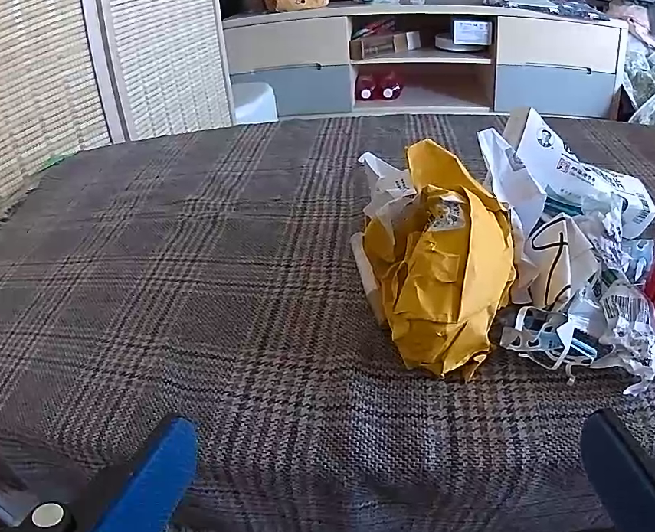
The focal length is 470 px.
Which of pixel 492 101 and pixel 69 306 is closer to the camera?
pixel 69 306

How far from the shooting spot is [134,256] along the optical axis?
41.8 cm

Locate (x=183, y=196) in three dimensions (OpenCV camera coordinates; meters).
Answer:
(-0.161, -0.077, 0.506)

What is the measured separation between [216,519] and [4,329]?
259 mm

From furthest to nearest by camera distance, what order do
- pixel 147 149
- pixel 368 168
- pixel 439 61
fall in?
pixel 439 61 → pixel 147 149 → pixel 368 168

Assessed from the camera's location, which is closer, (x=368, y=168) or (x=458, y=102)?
(x=368, y=168)

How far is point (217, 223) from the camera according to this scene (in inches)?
17.48

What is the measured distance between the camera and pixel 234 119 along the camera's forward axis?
1297mm

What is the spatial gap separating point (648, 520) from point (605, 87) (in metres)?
1.780

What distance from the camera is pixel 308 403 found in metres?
0.265

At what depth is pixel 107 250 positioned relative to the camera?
435 mm

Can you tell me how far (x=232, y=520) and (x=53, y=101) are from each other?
0.762 metres

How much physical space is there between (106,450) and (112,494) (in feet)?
0.690

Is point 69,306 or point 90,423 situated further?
point 69,306

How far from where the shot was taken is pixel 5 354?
0.328 metres

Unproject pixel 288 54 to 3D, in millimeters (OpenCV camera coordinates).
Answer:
(-155, -746, 1555)

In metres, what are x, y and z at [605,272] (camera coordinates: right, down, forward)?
(0.183, 0.003, 0.274)

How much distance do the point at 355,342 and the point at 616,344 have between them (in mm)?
163

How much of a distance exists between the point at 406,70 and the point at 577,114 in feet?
2.196

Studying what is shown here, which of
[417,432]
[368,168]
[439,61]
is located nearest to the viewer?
[417,432]

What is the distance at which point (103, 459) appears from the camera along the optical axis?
0.833ft

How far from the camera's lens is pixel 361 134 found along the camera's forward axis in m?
0.596

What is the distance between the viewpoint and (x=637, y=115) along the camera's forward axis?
133.0cm
